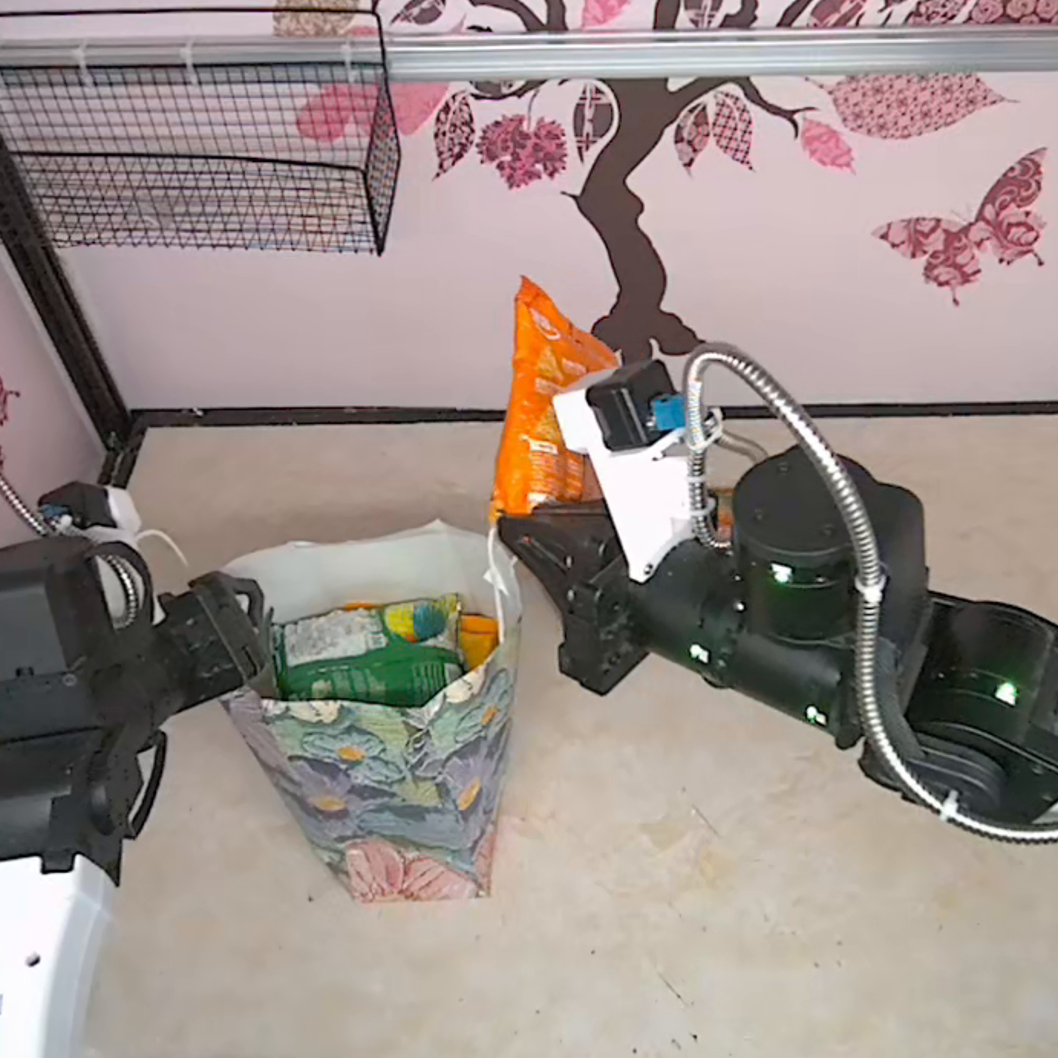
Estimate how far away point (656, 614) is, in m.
0.50
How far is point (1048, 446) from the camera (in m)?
1.22
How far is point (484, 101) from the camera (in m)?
1.00
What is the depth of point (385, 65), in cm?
92.5
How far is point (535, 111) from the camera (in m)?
1.01
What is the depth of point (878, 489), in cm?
42.2
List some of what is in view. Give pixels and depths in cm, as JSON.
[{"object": "black wire basket", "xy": [107, 124], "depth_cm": 96.1}]
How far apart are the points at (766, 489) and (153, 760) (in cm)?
40.2
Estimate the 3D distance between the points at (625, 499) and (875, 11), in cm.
66.4
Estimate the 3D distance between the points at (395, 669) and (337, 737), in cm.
8.5
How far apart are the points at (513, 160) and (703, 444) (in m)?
0.67
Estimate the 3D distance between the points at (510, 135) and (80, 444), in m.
0.59
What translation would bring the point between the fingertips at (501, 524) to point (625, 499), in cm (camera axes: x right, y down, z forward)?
6.2, -1.1, -9.2
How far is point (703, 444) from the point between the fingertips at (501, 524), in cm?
15.1
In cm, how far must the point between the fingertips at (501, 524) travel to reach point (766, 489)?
19.1
